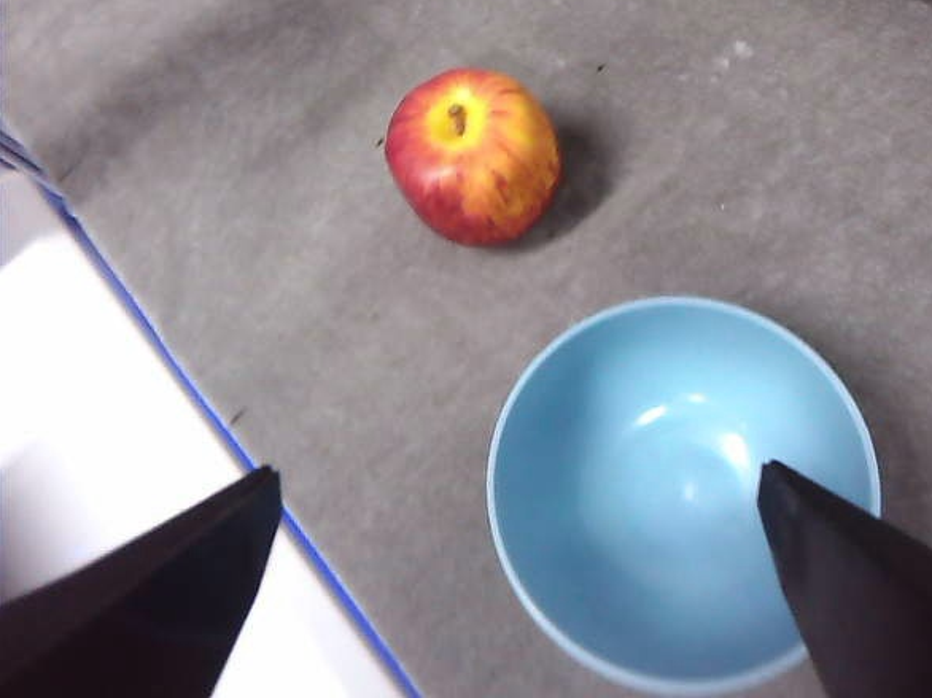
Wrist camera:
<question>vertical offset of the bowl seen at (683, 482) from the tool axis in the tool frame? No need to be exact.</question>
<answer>You'd move 0.09 meters down.</answer>
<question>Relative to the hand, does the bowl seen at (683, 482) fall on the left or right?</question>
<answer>Going by the photo, right.</answer>
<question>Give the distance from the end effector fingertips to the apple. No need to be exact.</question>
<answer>approx 0.20 meters</answer>
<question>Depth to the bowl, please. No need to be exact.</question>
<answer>The camera is 0.28 meters from the bowl.</answer>
